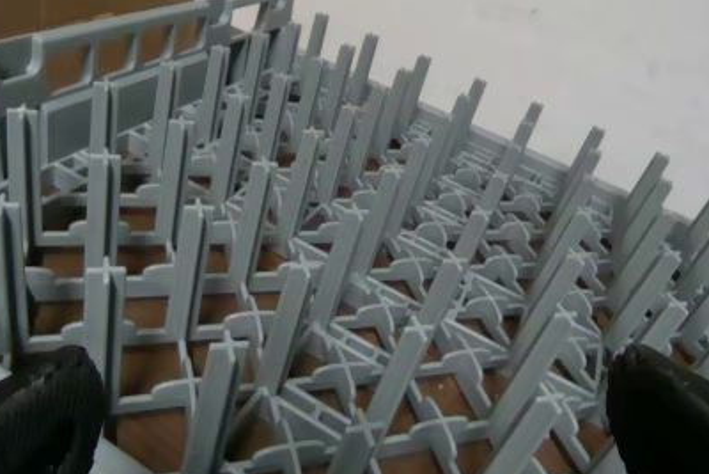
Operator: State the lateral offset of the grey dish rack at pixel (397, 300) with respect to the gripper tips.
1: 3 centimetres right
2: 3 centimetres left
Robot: 1
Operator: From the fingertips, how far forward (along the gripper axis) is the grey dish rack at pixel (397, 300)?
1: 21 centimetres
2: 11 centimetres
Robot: 1
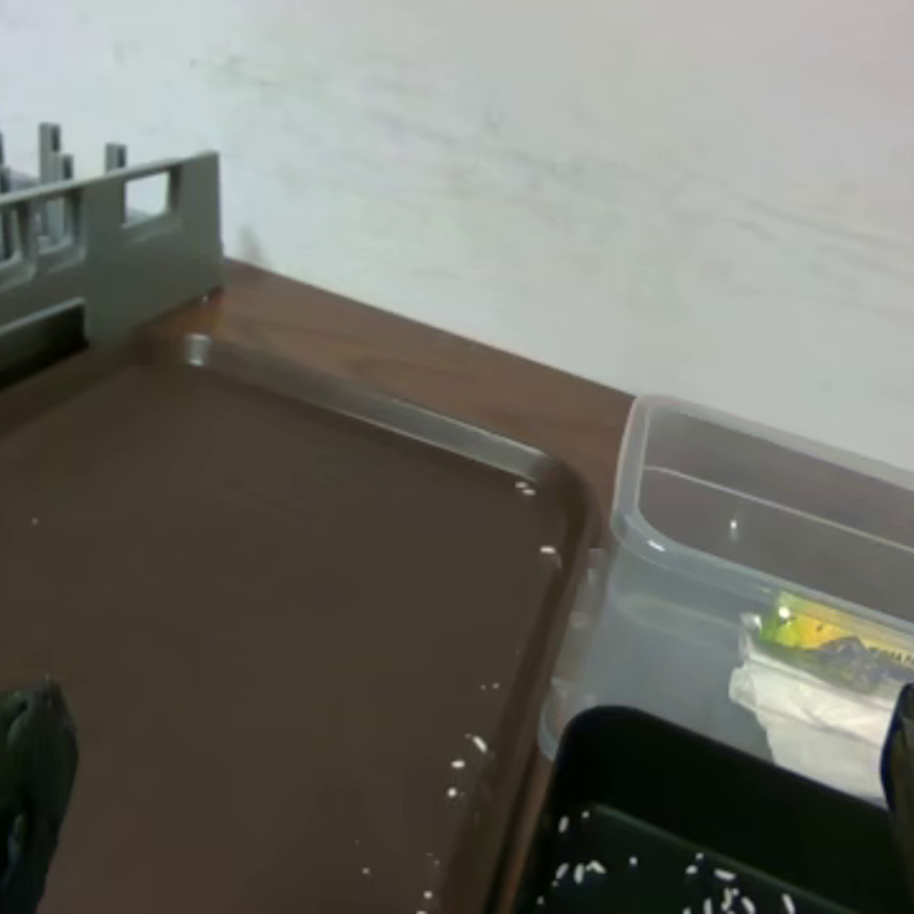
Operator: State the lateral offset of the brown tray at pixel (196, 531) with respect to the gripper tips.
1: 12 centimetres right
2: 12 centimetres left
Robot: 2
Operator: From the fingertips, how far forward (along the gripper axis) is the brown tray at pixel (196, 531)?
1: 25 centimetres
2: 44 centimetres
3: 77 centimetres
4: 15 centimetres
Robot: 1
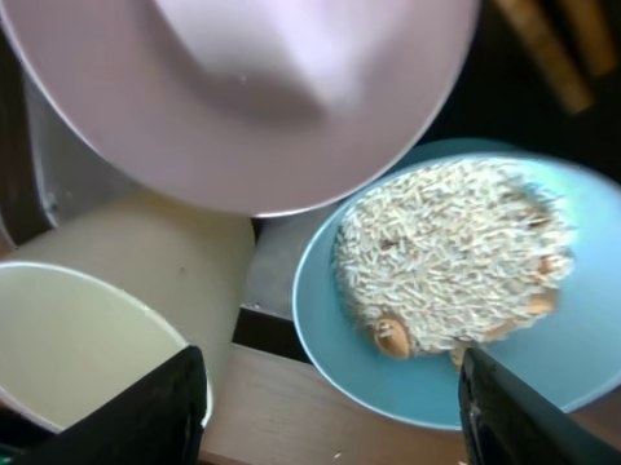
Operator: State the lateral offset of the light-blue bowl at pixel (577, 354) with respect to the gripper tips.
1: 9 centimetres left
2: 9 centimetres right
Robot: 2
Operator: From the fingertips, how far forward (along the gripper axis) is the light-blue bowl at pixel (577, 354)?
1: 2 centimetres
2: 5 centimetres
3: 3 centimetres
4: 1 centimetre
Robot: 2
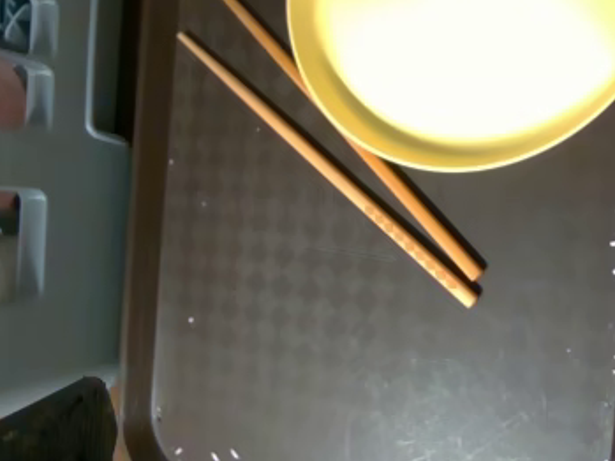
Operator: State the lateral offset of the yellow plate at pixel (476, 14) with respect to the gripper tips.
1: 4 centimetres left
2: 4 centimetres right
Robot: 2
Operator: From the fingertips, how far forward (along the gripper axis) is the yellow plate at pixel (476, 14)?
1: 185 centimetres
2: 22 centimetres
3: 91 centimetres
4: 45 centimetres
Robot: 2
